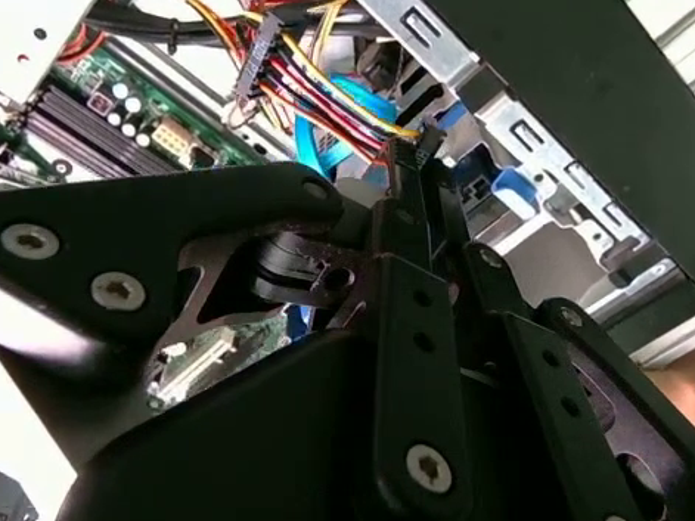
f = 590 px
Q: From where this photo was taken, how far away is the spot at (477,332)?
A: 108mm
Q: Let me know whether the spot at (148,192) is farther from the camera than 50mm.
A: yes
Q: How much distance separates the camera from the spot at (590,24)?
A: 145mm
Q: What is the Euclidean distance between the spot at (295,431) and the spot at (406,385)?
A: 15mm
